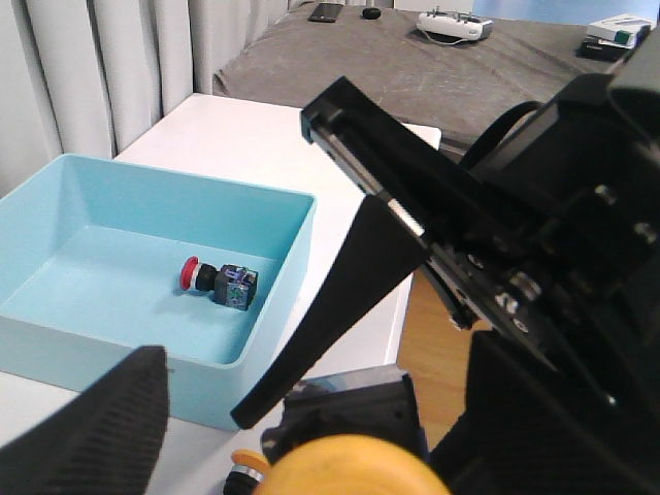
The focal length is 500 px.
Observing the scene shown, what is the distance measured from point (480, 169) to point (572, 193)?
0.028m

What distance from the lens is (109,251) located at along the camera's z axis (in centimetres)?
57.6

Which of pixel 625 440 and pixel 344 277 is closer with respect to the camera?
pixel 625 440

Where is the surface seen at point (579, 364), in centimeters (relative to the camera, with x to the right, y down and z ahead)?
(6.0, 3.4, 12.3)

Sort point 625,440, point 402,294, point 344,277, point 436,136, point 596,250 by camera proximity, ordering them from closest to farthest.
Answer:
point 625,440 < point 596,250 < point 344,277 < point 402,294 < point 436,136

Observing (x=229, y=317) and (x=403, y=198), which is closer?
(x=403, y=198)

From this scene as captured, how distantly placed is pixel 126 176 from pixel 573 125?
20.23 inches

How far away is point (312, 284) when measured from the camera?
0.565 metres

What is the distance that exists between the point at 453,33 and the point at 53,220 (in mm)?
920

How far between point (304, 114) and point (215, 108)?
0.727m

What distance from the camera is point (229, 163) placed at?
73.4 centimetres

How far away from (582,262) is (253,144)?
69.3cm

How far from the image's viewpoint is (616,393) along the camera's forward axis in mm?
128

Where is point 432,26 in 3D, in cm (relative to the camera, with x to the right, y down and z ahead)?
(23.0, -44.7, 114.5)

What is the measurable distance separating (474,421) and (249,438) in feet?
1.204

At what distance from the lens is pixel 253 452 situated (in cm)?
40.1

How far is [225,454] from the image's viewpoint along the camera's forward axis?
41.5 centimetres

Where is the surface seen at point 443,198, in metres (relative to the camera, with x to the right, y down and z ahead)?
(0.032, -0.007, 0.142)

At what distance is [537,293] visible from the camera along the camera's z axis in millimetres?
123

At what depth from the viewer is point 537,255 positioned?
12.5 centimetres

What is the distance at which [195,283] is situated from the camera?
525 mm

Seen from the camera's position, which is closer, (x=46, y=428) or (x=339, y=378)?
(x=46, y=428)

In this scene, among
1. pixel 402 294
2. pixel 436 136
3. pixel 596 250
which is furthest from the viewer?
pixel 436 136
